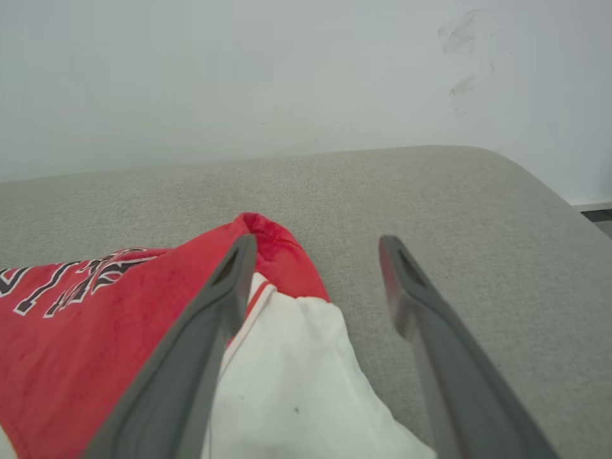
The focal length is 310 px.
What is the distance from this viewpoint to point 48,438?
0.504 feet

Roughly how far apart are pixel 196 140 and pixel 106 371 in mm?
489

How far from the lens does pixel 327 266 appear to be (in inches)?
9.66

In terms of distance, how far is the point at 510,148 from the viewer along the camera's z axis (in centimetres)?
63.3

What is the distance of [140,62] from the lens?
1.636 ft

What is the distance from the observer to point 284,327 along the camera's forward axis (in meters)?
0.172

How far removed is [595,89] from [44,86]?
3.308 feet

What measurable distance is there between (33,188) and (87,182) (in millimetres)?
70

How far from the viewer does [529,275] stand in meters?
0.232

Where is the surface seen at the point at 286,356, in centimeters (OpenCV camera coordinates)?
(-1.0, 6.5, 15.8)

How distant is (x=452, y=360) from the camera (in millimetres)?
64

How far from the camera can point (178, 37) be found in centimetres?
48.1

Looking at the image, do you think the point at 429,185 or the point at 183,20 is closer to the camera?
the point at 429,185

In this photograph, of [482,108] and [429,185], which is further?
[482,108]

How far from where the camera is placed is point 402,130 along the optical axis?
597 millimetres

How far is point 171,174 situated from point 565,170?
81.2 centimetres

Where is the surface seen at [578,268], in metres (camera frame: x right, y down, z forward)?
(0.216, 0.031, 0.235)

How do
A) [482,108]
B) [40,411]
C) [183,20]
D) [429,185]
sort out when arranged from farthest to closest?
1. [482,108]
2. [183,20]
3. [429,185]
4. [40,411]

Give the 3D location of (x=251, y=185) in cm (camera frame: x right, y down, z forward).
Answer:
(-6.2, -5.0, 35.3)

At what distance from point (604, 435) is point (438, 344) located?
6.90 inches

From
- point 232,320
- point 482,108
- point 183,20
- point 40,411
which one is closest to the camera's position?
point 232,320

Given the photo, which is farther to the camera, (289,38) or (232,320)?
(289,38)

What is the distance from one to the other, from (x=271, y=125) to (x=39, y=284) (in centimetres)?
44.0
